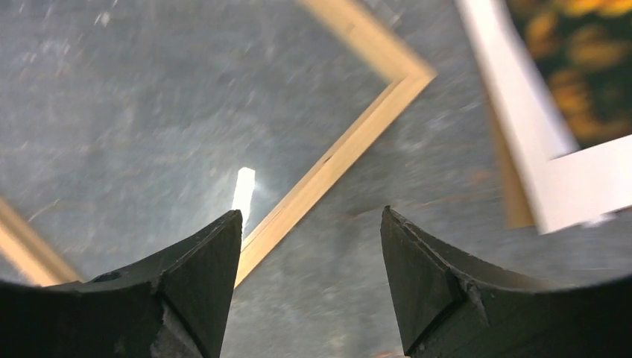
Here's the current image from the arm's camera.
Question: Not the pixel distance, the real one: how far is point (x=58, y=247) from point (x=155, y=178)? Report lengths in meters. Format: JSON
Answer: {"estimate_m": 0.106}

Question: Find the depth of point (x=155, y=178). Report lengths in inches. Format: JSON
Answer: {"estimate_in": 10.5}

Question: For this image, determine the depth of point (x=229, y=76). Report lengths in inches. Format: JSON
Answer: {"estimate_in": 10.3}

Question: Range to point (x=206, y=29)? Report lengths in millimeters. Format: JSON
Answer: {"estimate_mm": 261}

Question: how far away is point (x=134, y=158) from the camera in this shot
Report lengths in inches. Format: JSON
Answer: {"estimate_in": 10.6}

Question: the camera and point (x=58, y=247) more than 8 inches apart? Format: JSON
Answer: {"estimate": true}

